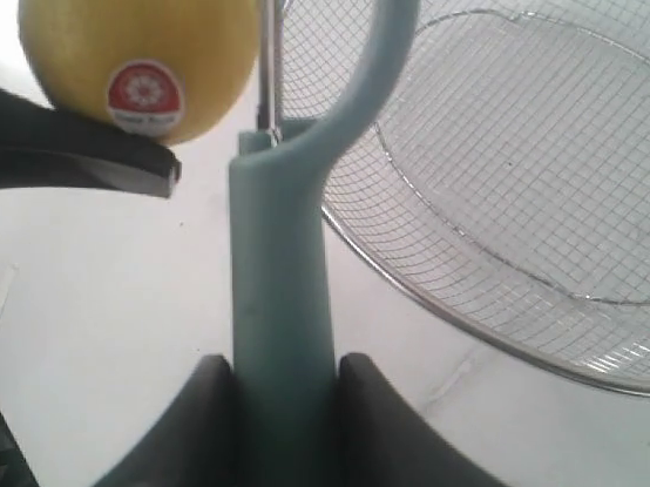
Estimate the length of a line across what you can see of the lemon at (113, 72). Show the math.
Physical span ≈ 4.6 cm
Edge pixels: (33, 72), (250, 72)
Apparent span = 250 − 33 = 217 px
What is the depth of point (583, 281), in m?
0.274
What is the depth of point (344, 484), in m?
0.104
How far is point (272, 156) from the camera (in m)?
0.110
